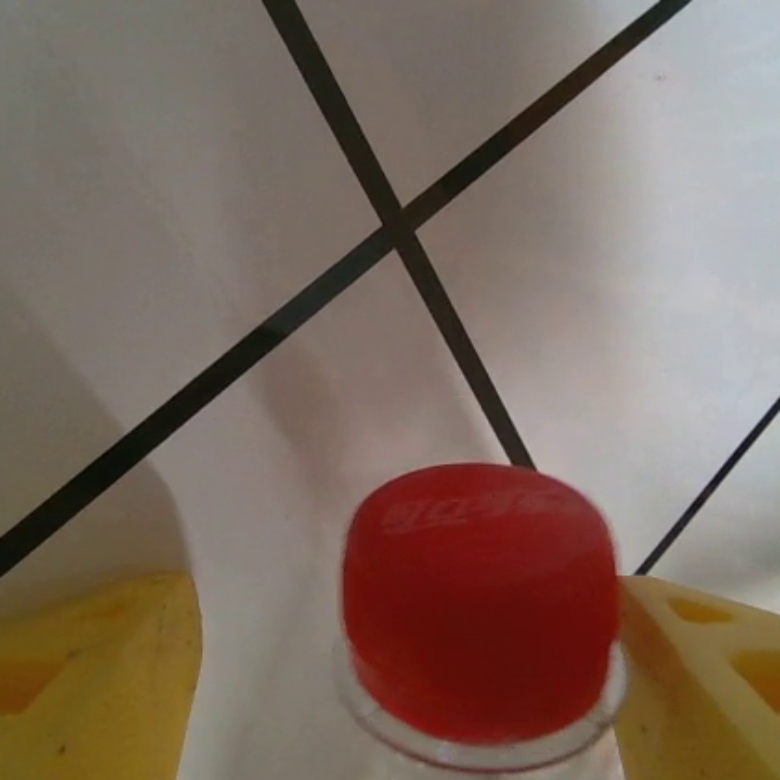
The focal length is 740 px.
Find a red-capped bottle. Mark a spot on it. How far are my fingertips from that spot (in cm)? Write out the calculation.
Where the fingertips would meet: pixel (399, 609), depth ≈ 9.4 cm
Red-capped bottle: pixel (480, 658), depth ≈ 7.0 cm
Forward = object depth − fingertip depth = 7.0 − 9.4 = -2.4 cm
Right of the fingertips ≈ 0.7 cm
Down from the fingertips ≈ -0.4 cm
Total distance = √(forward² + right² + down²) = √((-2.4)² + 0.7² + (-0.4)²) = 2.5 cm
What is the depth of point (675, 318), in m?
0.146
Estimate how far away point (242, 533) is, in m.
0.102
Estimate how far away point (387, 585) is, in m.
0.073
